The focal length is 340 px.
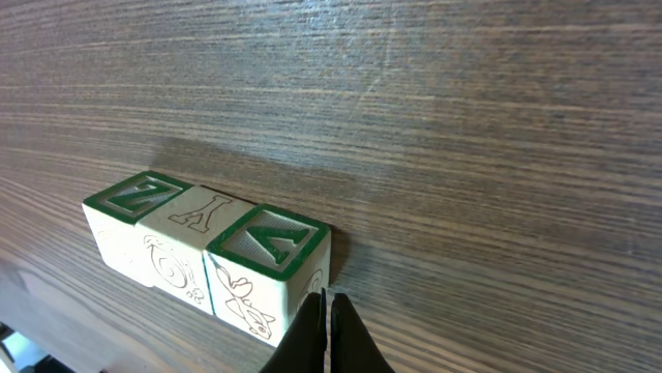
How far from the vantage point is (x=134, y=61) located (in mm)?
120

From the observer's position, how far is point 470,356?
109 millimetres

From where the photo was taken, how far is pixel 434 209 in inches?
3.60

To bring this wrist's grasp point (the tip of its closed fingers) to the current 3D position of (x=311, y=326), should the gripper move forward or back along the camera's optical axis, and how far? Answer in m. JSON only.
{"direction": "back", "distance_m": 0.023}

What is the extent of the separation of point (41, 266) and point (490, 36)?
0.358m

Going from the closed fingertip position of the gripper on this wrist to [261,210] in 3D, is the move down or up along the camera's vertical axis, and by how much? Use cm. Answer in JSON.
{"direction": "up", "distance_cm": 2.6}

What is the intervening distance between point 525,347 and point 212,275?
95 mm

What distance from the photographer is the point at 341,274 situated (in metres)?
0.119

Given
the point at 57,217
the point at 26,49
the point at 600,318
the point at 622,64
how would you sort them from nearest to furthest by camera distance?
the point at 622,64 → the point at 600,318 → the point at 26,49 → the point at 57,217

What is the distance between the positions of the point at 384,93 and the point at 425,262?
0.051 m

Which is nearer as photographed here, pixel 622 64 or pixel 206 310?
pixel 622 64

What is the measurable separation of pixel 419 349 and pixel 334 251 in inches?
1.83

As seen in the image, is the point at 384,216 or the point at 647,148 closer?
the point at 647,148

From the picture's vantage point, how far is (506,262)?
0.292 ft

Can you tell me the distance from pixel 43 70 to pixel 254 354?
6.62 inches

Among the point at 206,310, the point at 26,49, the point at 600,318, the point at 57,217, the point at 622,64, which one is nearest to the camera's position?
the point at 622,64

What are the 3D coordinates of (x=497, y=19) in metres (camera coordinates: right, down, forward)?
(0.034, -0.034, 0.067)

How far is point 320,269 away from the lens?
10.8cm

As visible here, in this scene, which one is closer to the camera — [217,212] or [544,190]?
[544,190]

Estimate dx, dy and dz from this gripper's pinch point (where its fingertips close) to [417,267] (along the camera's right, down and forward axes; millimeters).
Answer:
(28, -10, 8)

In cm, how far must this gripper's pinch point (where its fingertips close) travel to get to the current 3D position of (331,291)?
3.1

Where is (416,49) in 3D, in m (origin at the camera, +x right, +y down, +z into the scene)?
(0.020, -0.031, 0.076)

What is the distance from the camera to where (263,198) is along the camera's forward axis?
0.120 m

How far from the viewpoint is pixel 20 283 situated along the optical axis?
1.104 ft

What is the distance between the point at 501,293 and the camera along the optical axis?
0.307 ft

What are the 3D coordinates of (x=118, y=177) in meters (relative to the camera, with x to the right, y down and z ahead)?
(-0.100, -0.004, 0.159)

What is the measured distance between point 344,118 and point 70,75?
0.416 ft
